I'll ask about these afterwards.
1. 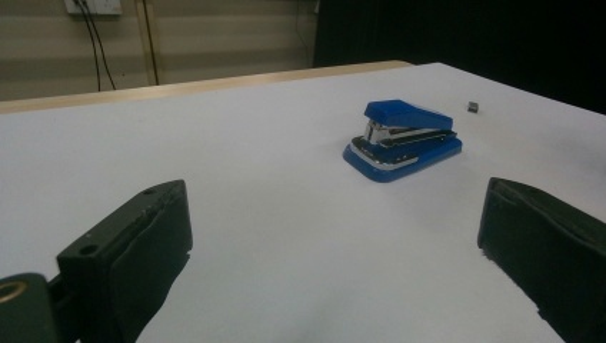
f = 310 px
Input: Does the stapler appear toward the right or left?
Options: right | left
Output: right
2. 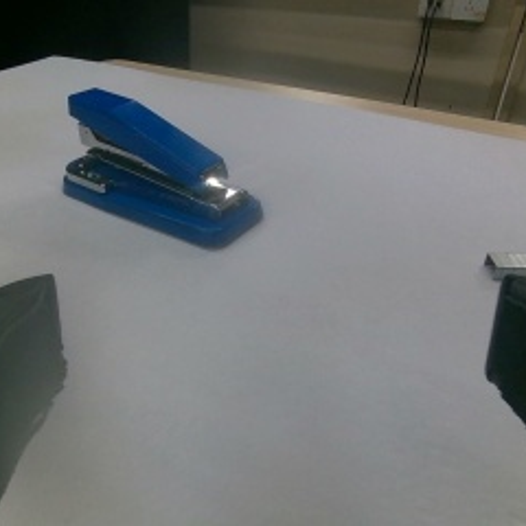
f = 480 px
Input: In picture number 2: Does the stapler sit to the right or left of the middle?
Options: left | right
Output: left
